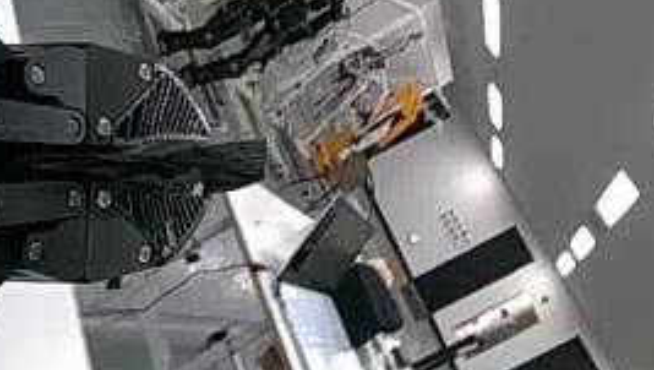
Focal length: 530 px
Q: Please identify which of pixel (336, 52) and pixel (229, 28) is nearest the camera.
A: pixel (229, 28)
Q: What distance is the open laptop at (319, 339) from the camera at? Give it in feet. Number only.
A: 4
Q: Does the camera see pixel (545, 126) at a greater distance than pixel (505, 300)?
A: no
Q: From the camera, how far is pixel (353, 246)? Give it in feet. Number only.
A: 5
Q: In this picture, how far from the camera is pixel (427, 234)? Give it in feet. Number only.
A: 28
